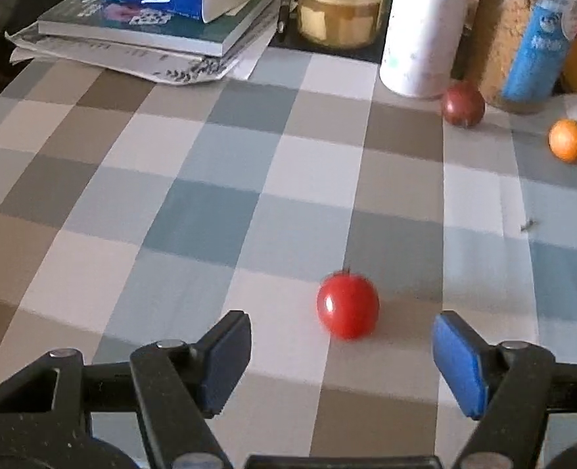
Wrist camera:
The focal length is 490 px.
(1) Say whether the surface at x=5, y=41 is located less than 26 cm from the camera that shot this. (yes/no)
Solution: No
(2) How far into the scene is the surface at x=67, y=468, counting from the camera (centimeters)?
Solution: About 5.9 cm from the camera.
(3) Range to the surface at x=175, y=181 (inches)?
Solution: Close to 13.8 in.
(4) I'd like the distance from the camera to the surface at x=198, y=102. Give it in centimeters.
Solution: The camera is 40.9 cm from the surface at x=198, y=102.
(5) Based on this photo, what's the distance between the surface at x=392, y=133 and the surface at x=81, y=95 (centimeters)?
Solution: 28.4 cm or so.
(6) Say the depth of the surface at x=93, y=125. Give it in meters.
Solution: Depth: 0.387 m.
